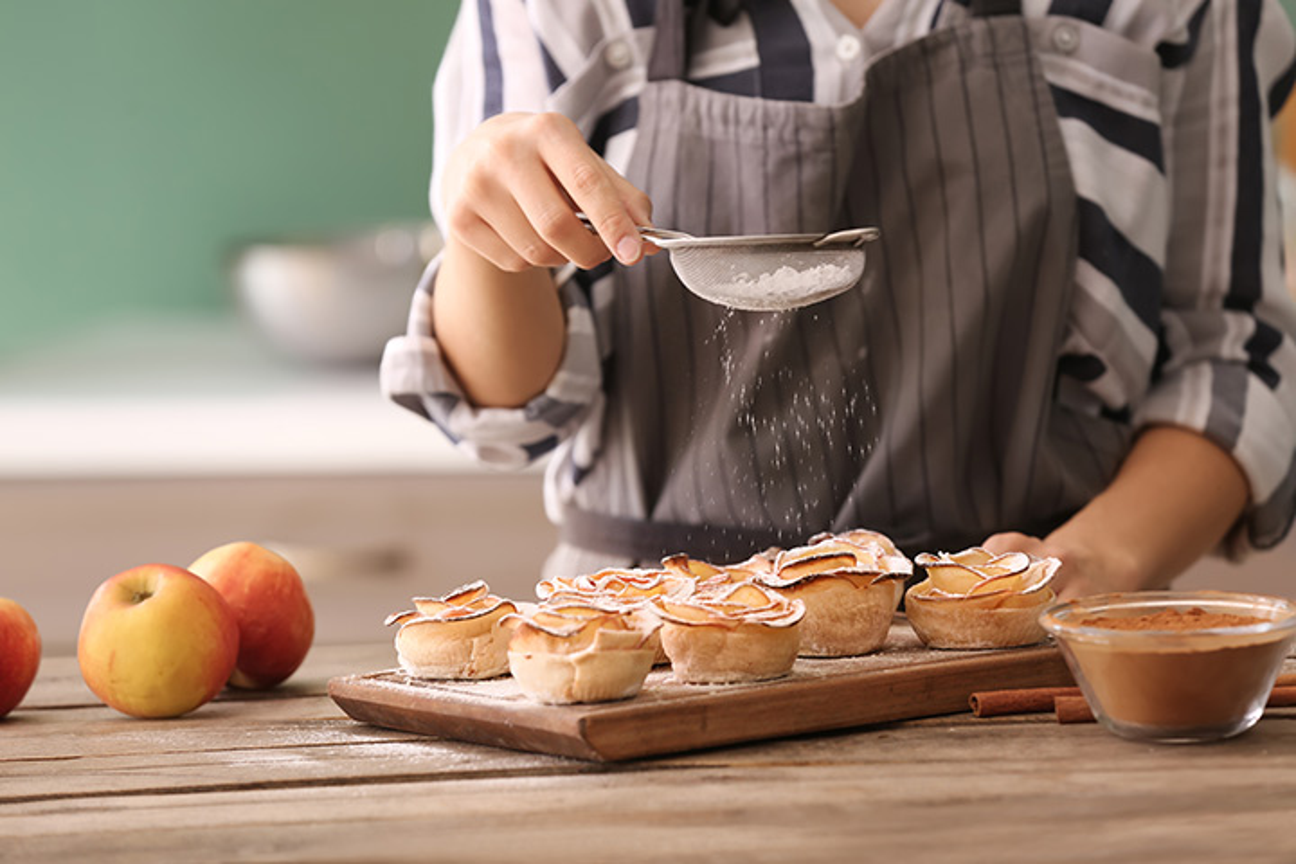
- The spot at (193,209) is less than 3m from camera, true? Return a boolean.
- true
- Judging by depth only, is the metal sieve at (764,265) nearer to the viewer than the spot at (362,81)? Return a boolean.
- true
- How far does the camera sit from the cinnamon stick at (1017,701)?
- 113.4cm
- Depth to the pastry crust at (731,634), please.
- 112.9cm
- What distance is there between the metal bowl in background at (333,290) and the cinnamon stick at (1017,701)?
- 127.6cm
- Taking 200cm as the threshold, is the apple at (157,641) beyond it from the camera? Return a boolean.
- false
